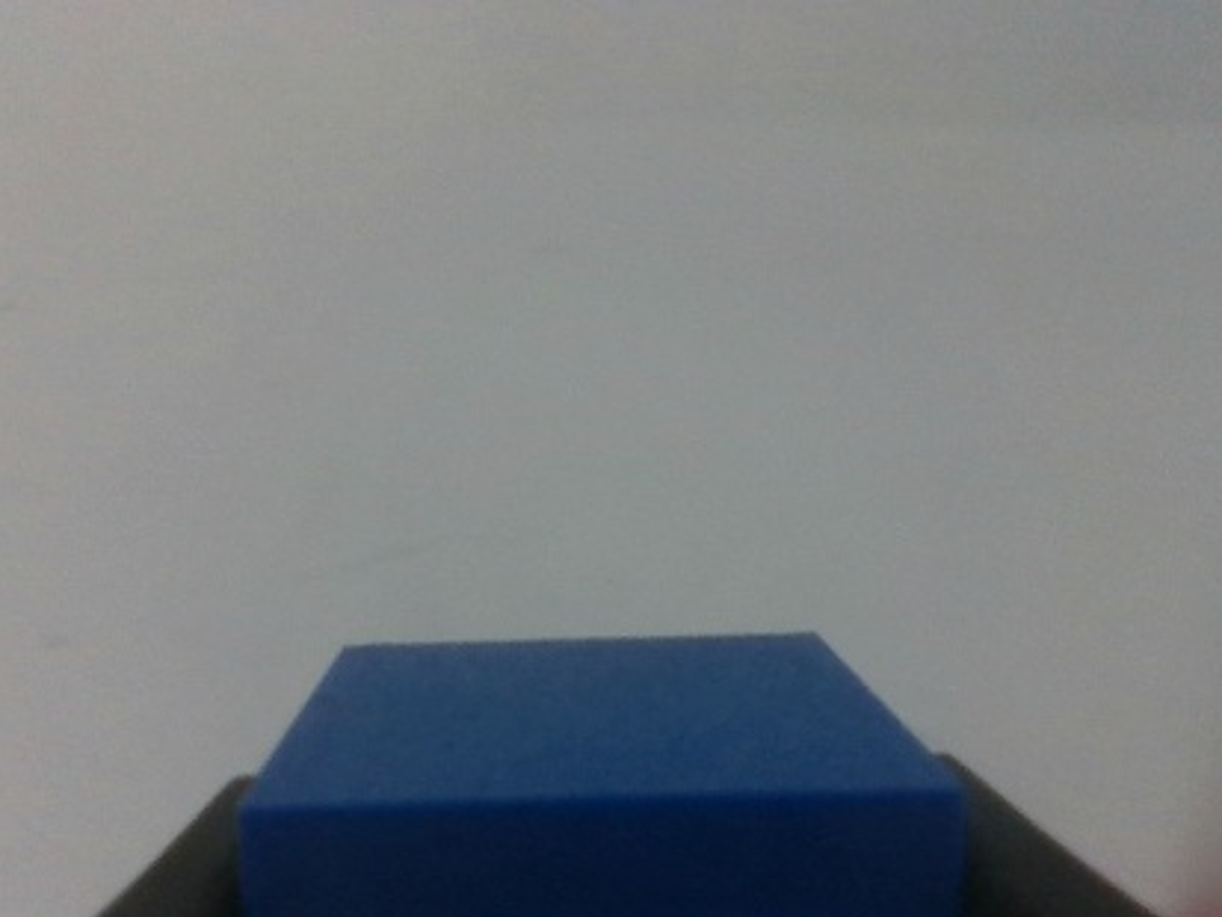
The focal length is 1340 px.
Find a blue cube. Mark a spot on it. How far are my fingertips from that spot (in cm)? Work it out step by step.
Where the fingertips would meet: at (609, 882), depth ≈ 11.9 cm
Blue cube: at (608, 841), depth ≈ 10.0 cm
Forward = object depth - fingertip depth = 10.0 - 11.9 = -1.9 cm
Right of the fingertips ≈ -0.1 cm
Down from the fingertips ≈ -0.8 cm
Total distance = sqrt(forward^2 + right^2 + down^2) = sqrt((-1.9)^2 + (-0.1)^2 + (-0.8)^2) = 2.1 cm
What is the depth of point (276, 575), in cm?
27.9
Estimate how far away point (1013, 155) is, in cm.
27.5
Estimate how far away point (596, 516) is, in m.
0.28
